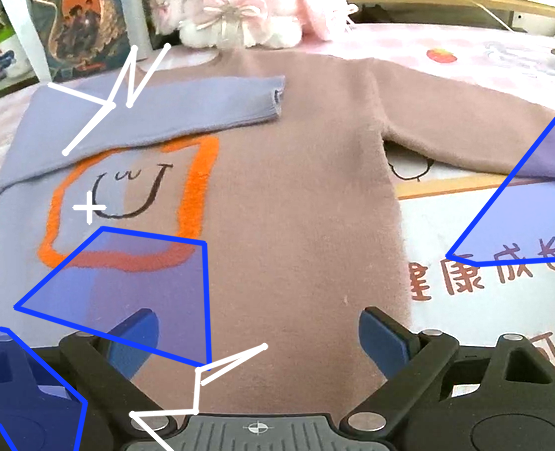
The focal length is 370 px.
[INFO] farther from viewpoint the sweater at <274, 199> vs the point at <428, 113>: the point at <428, 113>
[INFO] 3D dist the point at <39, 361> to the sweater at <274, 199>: 0.18 m
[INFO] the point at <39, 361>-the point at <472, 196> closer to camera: the point at <39, 361>
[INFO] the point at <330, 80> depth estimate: 0.33 m
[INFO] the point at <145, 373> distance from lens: 0.18 m
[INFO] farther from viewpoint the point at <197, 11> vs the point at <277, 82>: the point at <197, 11>
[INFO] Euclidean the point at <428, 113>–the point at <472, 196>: 0.09 m
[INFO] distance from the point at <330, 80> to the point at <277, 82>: 0.05 m
